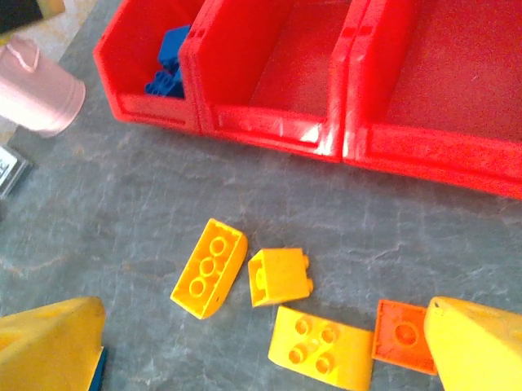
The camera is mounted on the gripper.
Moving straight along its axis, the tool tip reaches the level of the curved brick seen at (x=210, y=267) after 118 millimetres.
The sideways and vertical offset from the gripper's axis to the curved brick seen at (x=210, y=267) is 40 millimetres left and 79 millimetres down.
